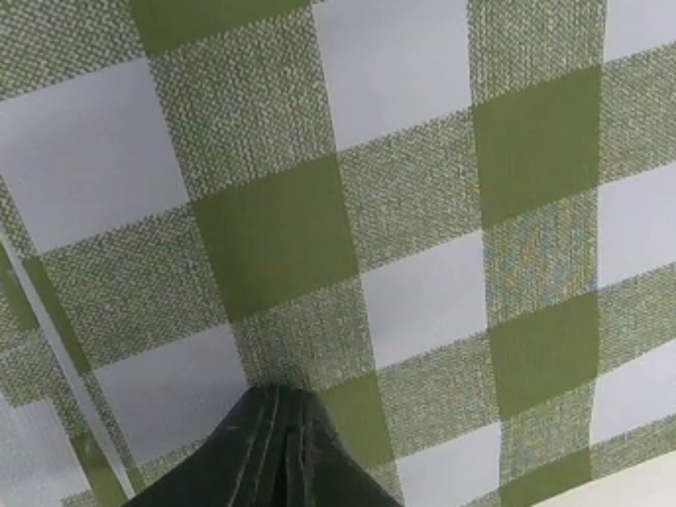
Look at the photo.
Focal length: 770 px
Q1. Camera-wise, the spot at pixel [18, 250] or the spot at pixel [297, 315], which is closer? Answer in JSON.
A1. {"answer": "spot at pixel [18, 250]"}

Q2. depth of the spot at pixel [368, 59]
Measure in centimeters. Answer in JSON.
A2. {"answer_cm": 12.0}

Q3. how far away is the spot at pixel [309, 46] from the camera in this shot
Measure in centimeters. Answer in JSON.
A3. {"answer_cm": 11.6}

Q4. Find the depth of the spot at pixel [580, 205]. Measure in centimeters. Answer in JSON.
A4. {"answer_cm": 14.8}

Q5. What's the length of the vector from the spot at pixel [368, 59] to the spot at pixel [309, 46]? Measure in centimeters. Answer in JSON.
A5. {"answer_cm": 1.0}

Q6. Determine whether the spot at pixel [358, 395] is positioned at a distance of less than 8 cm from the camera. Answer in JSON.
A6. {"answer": false}

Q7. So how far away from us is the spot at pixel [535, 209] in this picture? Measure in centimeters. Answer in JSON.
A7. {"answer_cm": 14.5}

